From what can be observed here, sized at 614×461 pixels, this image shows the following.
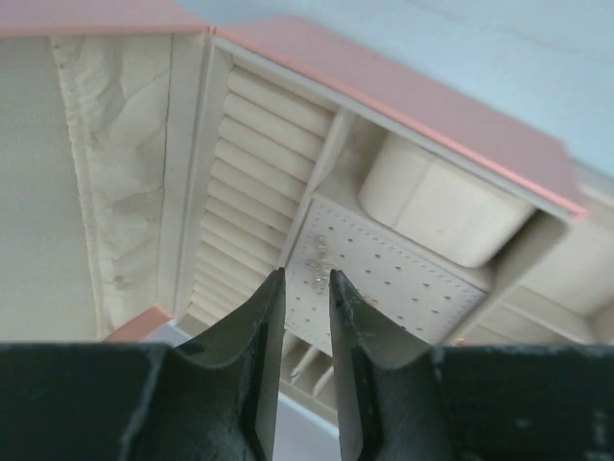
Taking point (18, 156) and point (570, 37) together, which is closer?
point (18, 156)

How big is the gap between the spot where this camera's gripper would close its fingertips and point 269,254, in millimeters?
90

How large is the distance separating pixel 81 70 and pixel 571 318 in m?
0.296

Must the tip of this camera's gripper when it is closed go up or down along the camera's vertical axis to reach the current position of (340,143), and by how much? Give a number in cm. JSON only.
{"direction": "up", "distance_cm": 6.1}

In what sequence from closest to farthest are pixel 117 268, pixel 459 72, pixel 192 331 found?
pixel 459 72 < pixel 117 268 < pixel 192 331

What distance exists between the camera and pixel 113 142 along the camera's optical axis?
0.174 metres

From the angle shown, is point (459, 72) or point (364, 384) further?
point (459, 72)

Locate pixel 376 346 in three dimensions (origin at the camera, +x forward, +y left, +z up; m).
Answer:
(0.078, -0.014, -0.024)

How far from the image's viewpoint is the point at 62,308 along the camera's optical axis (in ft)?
0.714

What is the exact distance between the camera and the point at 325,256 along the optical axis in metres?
0.210

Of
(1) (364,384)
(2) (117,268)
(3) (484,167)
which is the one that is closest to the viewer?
(1) (364,384)

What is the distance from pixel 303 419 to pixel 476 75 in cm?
43.9

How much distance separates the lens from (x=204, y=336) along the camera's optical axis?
0.282 ft

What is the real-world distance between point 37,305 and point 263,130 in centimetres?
15.4

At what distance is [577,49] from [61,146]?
0.238 m

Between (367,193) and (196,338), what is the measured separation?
0.392ft

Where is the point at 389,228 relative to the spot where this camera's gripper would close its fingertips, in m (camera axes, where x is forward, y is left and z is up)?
(0.034, -0.041, 0.020)

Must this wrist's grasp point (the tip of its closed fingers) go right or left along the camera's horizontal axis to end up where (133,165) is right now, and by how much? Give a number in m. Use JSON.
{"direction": "left", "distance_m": 0.088}

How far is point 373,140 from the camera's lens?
0.646 ft

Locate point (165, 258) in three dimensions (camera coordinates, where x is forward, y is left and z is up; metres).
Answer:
(0.263, 0.102, -0.018)

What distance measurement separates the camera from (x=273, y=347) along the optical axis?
0.118 m

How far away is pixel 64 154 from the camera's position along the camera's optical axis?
0.161 metres

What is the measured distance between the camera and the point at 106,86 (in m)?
0.156

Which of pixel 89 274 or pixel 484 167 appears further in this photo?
pixel 89 274

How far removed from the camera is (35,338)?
0.700ft

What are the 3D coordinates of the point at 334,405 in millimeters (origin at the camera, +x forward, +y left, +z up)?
(283, -18, -130)

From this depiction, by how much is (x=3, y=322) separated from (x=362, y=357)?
20.4 cm
